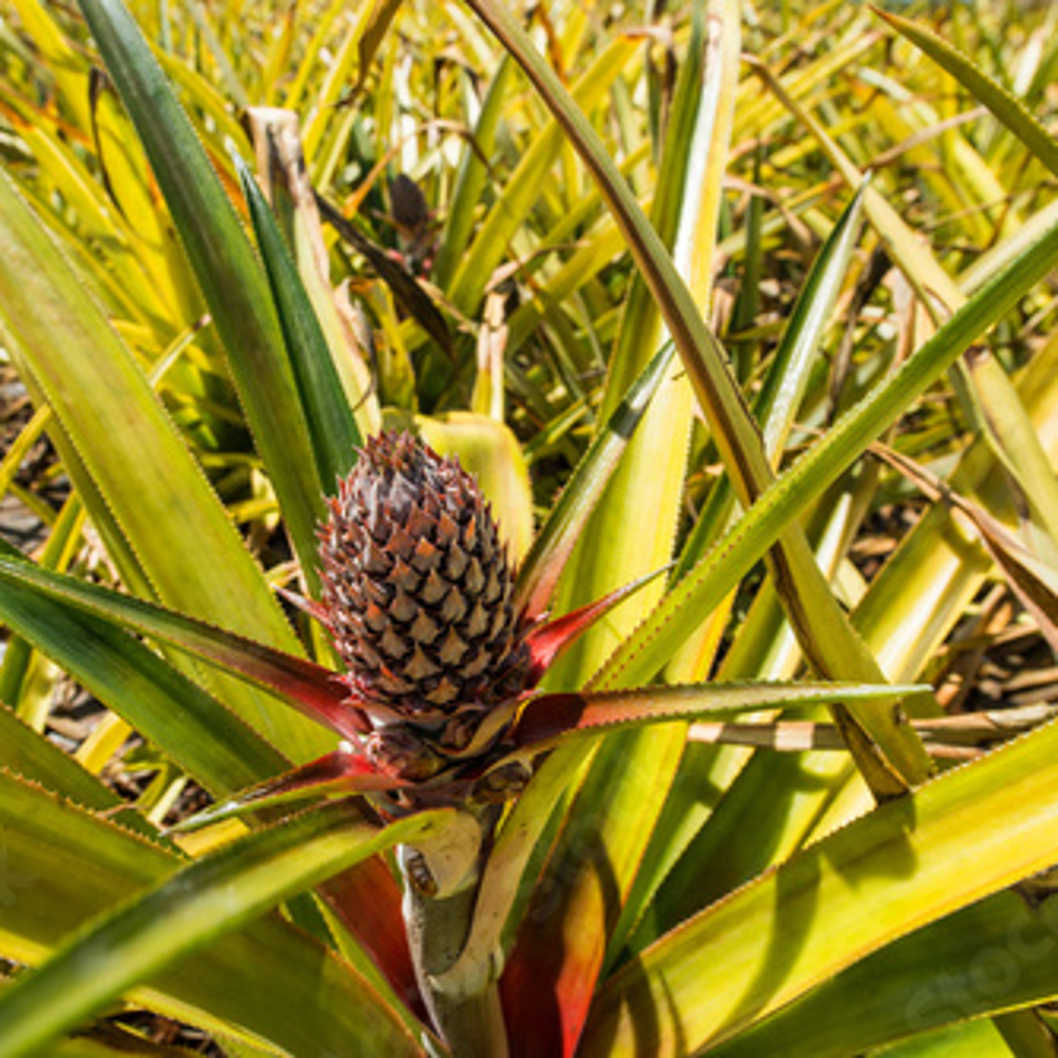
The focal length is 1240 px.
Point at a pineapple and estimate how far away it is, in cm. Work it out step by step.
Location: (419, 593)
Endpoints: (384, 435), (457, 745)
Size in pixels = √((457 - 384)² + (745 - 435)²) = 318 px
Real size ≈ 9.2 cm
Depth = focal length × real size / size in pixels = 1240 × 9.2 / 318 = 35.9 cm
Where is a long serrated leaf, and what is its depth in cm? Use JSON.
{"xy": [147, 622], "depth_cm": 34.8}
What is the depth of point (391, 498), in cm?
35.6
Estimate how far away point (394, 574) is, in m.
0.349
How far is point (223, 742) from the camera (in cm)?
45.8
